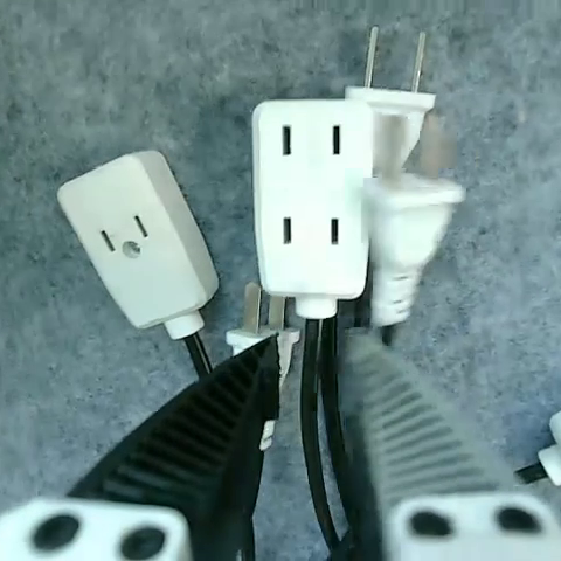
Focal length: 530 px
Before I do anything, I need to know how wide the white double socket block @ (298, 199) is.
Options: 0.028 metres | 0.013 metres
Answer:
0.028 metres
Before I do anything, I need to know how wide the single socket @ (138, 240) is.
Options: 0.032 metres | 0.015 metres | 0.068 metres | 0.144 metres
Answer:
0.032 metres
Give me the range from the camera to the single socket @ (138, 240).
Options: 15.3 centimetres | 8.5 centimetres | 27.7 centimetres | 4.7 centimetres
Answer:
15.3 centimetres
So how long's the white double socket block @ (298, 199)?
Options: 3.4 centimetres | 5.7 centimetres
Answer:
5.7 centimetres
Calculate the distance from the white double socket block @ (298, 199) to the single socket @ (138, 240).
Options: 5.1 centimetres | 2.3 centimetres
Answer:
5.1 centimetres
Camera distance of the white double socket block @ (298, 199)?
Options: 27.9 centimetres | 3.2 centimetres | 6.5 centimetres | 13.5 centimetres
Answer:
13.5 centimetres
